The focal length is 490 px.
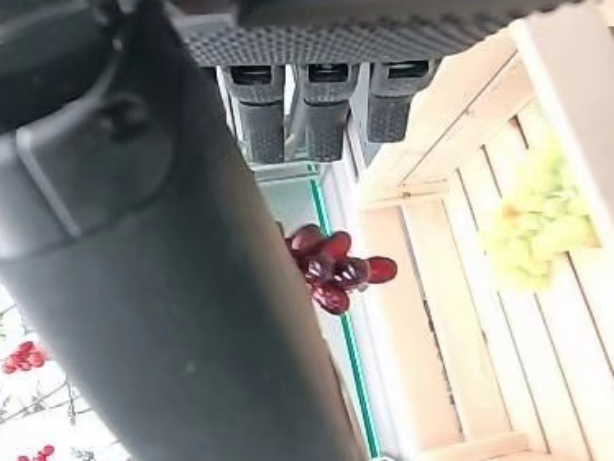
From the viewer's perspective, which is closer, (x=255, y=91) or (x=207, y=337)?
(x=207, y=337)

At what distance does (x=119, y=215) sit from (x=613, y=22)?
336mm

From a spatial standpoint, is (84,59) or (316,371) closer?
(84,59)

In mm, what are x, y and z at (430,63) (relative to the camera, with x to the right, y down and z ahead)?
(34, -47, 141)

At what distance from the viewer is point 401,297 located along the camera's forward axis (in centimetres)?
62.5

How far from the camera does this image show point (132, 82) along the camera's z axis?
0.147ft

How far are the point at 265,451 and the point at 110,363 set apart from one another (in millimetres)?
25

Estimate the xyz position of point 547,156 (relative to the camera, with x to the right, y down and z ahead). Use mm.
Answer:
(193, -61, 422)

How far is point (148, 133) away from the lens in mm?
46

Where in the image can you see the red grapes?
(329, 263)

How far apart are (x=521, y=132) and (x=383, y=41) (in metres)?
0.445

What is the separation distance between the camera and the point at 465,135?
1.628ft

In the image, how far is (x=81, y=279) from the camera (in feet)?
0.157

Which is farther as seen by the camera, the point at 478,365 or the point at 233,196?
the point at 478,365

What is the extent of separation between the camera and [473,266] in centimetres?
62.0

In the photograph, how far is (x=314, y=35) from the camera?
3.12 inches

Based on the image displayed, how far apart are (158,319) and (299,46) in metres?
0.054

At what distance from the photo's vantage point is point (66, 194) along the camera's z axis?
4.4cm
